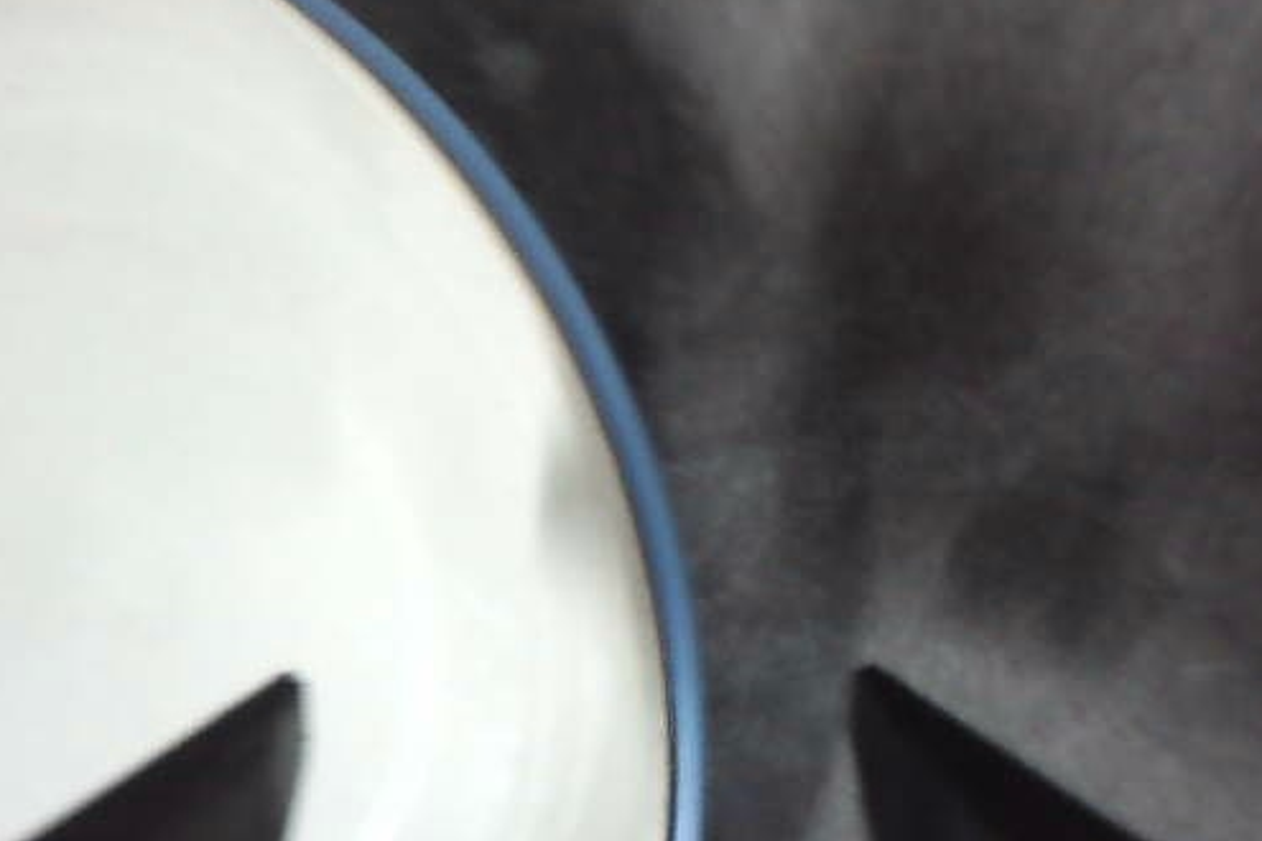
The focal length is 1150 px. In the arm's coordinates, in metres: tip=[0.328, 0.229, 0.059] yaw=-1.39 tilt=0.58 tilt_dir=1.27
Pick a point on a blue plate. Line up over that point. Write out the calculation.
Blue plate: at (638, 493)
Spot straight below the gripper: (637, 675)
Gap right in the picture ≈ 0.000 m
Gap up in the picture ≈ 0.022 m
Picture right, in the arm's axes = (cos(yaw), sin(yaw)) = (cos(-1.39), sin(-1.39)) = (0.180, -0.984)
Picture up, in the arm's axes = (-sin(yaw), cos(yaw)) = (0.984, 0.180)
Move = gap right × picture right + gap up × picture up = 0.000 × (0.180, -0.984) + 0.022 × (0.984, 0.180) = (0.022, 0.004) m
Goal = tip + move = (0.328, 0.229) + (0.022, 0.004) = (0.350, 0.233) m
Distance to move = √(0.022² + 0.004²) = 0.022 m
Lined up before the move (within 0.02 m)? 0.022 ≥ 0.02, so no
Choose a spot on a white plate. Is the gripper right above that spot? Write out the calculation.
White plate: at (126, 409)
Spot straight below the gripper: (637, 675)
Gap right in the picture ≈ -0.085 m
Gap up in the picture ≈ 0.027 m
Picture right, in the arm's axes = (cos(yaw), sin(yaw)) = (cos(-1.39), sin(-1.39)) = (0.180, -0.984)
Picture up, in the arm's axes = (-sin(yaw), cos(yaw)) = (0.984, 0.180)
Move = gap right × picture right + gap up × picture up = -0.085 × (0.180, -0.984) + 0.027 × (0.984, 0.180) = (0.011, 0.089) m
Goal = tip + move = (0.328, 0.229) + (0.011, 0.089) = (0.339, 0.318) m
Distance to move = √(0.011² + 0.089²) = 0.090 m
Lined up (within 0.02 m)? 0.090 ≥ 0.02, so no
